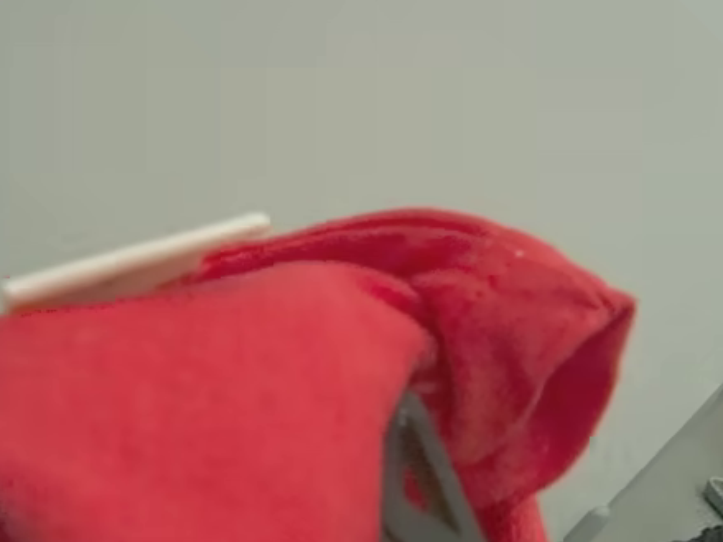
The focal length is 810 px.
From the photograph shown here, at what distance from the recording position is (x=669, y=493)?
211.9cm

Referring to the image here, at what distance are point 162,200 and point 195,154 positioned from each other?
0.136 ft

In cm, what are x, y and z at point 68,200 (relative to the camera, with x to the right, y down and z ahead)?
(-20.1, -4.8, 55.1)

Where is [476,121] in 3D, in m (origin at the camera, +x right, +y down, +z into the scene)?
(0.091, -0.118, 0.665)

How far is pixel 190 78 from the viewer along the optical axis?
0.542 m

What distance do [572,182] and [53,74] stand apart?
0.454 meters

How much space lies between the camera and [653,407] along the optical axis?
1.035 meters

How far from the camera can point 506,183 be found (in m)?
0.715

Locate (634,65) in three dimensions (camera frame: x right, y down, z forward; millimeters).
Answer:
(228, -171, 705)

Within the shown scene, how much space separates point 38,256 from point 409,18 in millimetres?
309

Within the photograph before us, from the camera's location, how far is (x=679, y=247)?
87.7 centimetres

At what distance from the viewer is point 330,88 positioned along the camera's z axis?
59.1 cm

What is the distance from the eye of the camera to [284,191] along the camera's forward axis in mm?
621

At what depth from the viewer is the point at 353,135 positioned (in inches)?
24.46

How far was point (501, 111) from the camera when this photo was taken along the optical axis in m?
0.670
